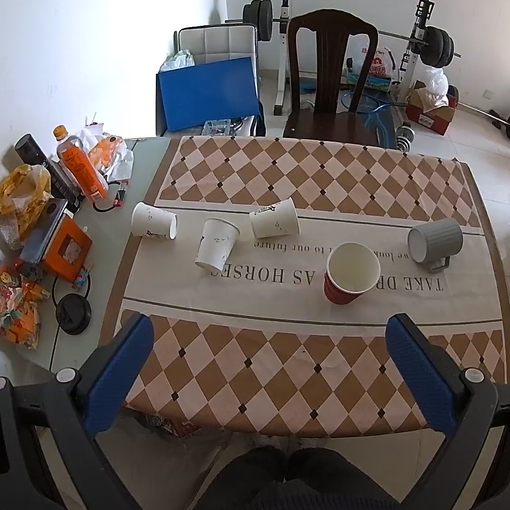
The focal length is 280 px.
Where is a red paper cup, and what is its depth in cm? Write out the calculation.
Position in the image: (350, 274)
Edge pixels: (325, 270), (379, 279)
Size in pixels = √((379 − 325)² + (279 − 270)²) = 55 px
Real size ≈ 9.2 cm
Distance from the camera = focal length × real size / size in pixels = 280 × 9.2 / 55 = 46.8 cm
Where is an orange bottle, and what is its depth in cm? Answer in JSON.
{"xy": [80, 165], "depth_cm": 54.4}
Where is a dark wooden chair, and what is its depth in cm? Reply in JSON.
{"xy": [330, 77], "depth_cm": 121.5}
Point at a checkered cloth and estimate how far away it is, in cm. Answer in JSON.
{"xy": [312, 363], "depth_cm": 45.8}
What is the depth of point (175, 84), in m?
1.121
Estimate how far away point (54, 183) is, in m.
0.542
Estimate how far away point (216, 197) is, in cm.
65.4
